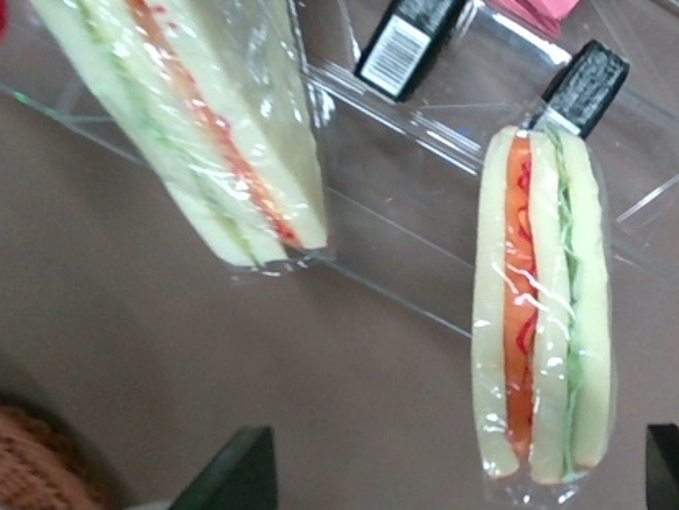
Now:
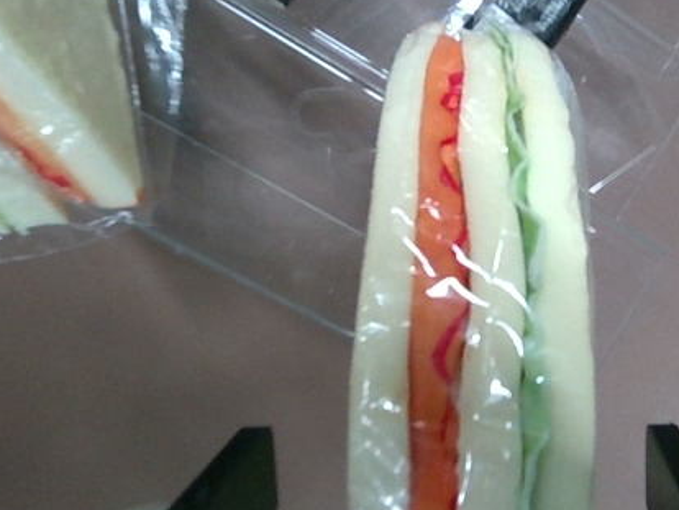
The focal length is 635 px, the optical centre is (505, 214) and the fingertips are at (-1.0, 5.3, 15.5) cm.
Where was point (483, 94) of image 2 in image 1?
[543, 177]
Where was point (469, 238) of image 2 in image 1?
[537, 270]
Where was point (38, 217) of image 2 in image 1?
[272, 255]
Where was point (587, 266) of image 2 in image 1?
[608, 288]
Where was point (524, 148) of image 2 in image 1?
[569, 213]
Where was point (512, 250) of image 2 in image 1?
[562, 277]
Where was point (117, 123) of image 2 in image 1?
[318, 198]
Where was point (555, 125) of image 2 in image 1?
[589, 197]
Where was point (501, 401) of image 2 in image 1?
[556, 364]
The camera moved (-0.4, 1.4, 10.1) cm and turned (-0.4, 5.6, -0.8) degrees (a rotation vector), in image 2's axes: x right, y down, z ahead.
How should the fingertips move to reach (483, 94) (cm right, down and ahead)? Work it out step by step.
In image 1: (543, 177)
Lens distortion: small
Without the rotation = (543, 177) rotated by (0.4, -5.6, 0.8) degrees = (481, 173)
Shift in y = 173 - 94 = 79 px
Pixels from centre = 173 - 214 = -41 px
Depth = (focal length * move down - pixels from centre * move ahead) / shift = (635 * 1.4 - (-41) * 10.1) / 79 = (889 - (-414.1)) / 79 = 1303.1 / 79 = 16.5 cm
Right of the camera = (x - centre x) * depth / focal length = (483 - 505) * 16.5 / 635 = -0.6 cm
Down from the camera = (y - centre y) * depth / focal length = (94 - 214) * 16.5 / 635 = -3.1 cm
Offset = (right, down, depth) - fingertips = (-0.6, -3.1, 16.5) - (-1.0, 5.3, 15.5) = (0.4, -8.4, 1.0) cm
Between the fingers? no
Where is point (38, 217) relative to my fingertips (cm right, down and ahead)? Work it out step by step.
In image 1: (272, 255)
Lens distortion: small
Without the rotation = (272, 255) rotated by (0.4, -5.6, 0.8) degrees = (198, 248)
Shift in x = 198 - 38 = 160 px
Pixels from centre = 198 - 505 = -307 px
Depth = (focal length * move right - pixels from centre * move ahead) / shift = (635 * (-0.4) - (-307) * 10.1) / 160 = (-254 - (-3100.7)) / 160 = 2846.7 / 160 = 17.8 cm
Right of the camera: about -13.3 cm
Down from the camera: about 0.1 cm
Offset = (right, down, depth) - fingertips = (-13.3, 0.1, 17.8) - (-1.0, 5.3, 15.5) = (-12.3, -5.2, 2.3) cm
Between the fingers? no
